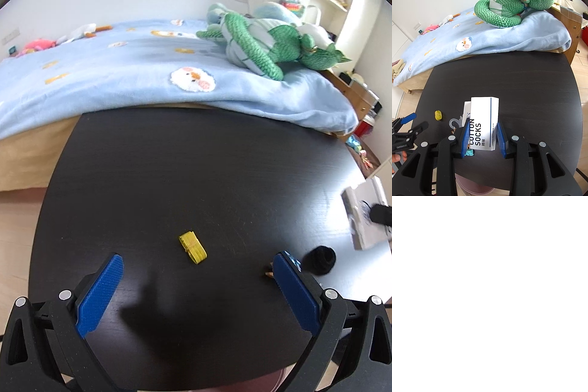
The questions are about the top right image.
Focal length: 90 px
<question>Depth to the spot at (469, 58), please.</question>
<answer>Approximately 33.5 centimeters.</answer>
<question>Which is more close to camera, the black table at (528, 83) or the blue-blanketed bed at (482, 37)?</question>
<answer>The black table.</answer>
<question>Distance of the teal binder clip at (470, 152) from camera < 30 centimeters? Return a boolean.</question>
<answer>True</answer>
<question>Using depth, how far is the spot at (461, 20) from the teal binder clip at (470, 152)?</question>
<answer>Approximately 104.3 centimeters.</answer>
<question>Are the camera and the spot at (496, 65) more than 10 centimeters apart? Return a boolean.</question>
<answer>True</answer>
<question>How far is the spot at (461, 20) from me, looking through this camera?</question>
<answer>Approximately 65.3 centimeters.</answer>
